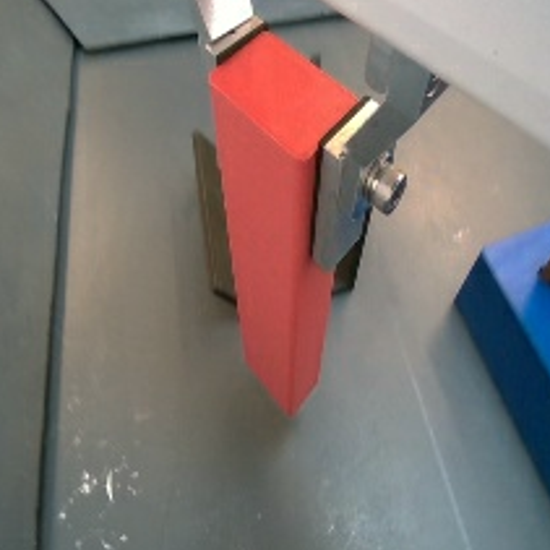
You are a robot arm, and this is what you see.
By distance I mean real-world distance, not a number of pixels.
range pixel <306, 288> to pixel <115, 220> = 235mm
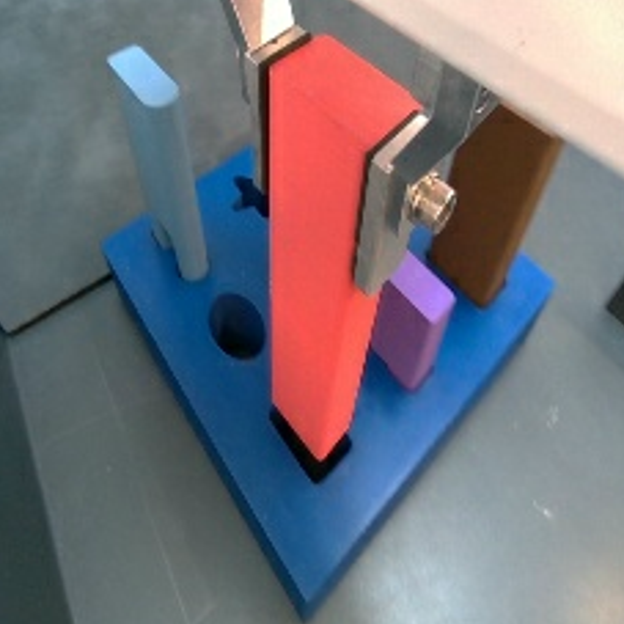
range pixel <89, 408> to pixel <100, 119> = 172mm
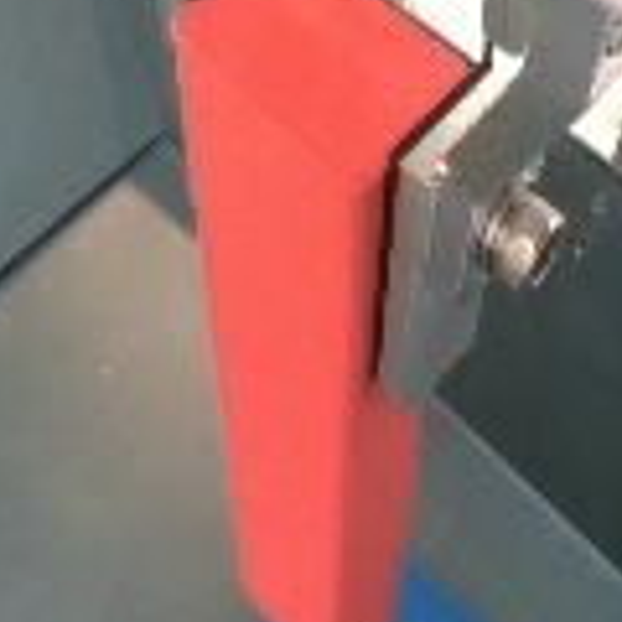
range pixel <121, 132> to pixel <44, 235> = 81mm
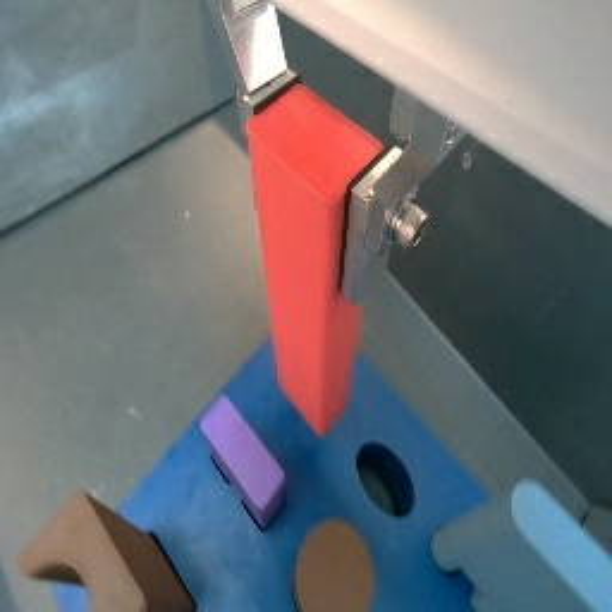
range pixel <84, 82> to pixel <539, 362> = 506mm
